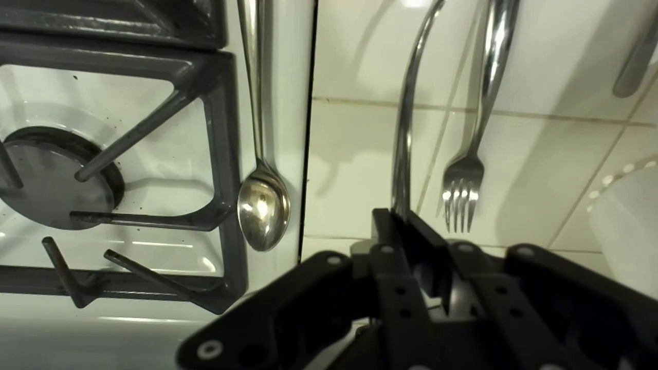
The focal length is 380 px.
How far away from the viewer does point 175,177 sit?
291 mm

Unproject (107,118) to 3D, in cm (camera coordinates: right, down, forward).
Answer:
(-15.2, -4.7, 25.6)

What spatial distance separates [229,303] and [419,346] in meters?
0.286

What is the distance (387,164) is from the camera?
0.245 m

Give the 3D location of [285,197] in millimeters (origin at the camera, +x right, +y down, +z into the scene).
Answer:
(-32, 7, 255)

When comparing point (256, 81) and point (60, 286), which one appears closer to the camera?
point (256, 81)

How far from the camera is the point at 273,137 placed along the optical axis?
0.777ft

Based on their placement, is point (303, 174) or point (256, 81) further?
point (303, 174)

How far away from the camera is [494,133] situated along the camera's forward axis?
231 millimetres

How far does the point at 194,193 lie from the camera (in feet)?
0.979

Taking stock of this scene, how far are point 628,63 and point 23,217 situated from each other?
0.427 m

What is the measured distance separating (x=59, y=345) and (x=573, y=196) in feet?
1.573

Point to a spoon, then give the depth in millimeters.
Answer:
(263, 207), 255 millimeters

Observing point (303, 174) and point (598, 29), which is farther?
point (303, 174)

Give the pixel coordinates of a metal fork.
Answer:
(408, 113)

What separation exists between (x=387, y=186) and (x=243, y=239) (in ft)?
0.412

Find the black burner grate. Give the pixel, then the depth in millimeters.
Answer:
(226,154), 242 millimeters

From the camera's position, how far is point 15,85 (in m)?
0.239

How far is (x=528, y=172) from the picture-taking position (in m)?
0.249

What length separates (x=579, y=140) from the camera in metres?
0.235
